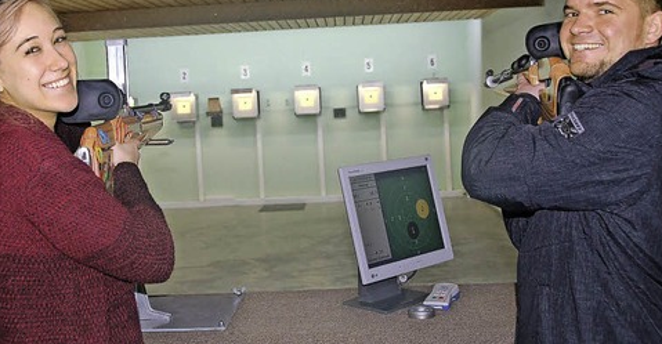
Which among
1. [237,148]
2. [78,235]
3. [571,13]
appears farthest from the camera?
[237,148]

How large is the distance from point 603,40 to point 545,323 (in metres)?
0.51

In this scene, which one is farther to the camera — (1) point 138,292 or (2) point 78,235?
(1) point 138,292

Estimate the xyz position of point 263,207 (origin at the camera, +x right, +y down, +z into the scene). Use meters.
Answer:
(-0.82, 0.43, 8.09)

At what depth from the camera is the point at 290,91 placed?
835 cm

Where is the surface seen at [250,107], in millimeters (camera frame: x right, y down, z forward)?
(-984, -798, 8218)

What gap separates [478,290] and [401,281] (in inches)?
10.3

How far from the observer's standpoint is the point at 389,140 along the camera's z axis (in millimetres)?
8224

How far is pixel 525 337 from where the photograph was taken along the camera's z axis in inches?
48.1

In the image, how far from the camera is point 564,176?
3.41 feet

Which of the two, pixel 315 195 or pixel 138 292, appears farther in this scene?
pixel 315 195

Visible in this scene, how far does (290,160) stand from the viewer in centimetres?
827

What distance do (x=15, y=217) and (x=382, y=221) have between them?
1.22 meters

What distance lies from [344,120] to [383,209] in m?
6.25

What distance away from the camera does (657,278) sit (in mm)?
1076

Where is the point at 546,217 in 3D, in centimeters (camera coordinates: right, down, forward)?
(37, 8, 118)

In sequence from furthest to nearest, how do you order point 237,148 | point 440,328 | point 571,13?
point 237,148 > point 440,328 > point 571,13

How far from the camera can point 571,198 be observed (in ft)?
3.46

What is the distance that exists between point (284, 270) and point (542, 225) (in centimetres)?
440

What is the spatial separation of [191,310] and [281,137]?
247 inches

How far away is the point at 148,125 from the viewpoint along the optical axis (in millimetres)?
1605

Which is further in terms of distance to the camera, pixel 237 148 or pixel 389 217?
pixel 237 148

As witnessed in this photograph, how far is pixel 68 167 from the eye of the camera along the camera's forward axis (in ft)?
3.48
